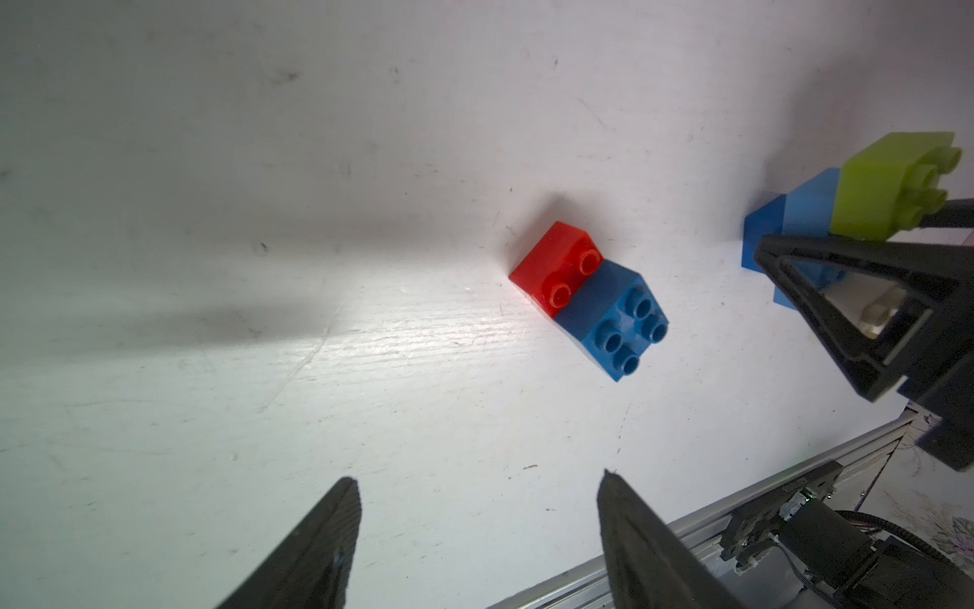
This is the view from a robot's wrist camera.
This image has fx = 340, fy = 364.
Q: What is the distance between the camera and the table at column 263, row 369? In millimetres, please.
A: 119 millimetres
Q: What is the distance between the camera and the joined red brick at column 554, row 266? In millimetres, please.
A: 128 millimetres
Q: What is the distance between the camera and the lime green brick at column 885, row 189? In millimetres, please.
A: 137 millimetres
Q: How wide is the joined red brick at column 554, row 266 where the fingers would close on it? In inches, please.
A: 1.2 inches
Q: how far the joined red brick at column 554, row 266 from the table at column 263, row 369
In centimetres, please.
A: 10.9 centimetres
